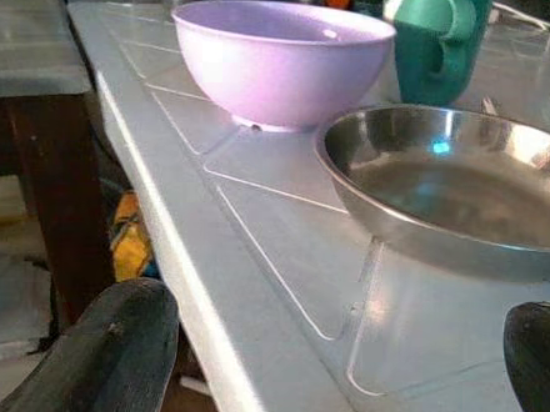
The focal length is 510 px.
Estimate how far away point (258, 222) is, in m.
0.239
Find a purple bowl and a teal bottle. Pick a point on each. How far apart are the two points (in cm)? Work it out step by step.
Purple bowl: pixel (284, 66), depth ≈ 27.7 cm
Teal bottle: pixel (440, 19), depth ≈ 35.2 cm
Offset in the image plane ≈ 12.3 cm
Depth offset = 35.2 − 27.7 = 7.5 cm
Distance = √(offset in the image plane² + depth offset²) = √(12.3² + 7.5²) = 14.4 cm
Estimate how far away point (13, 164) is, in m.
0.436
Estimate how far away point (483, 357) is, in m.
0.180
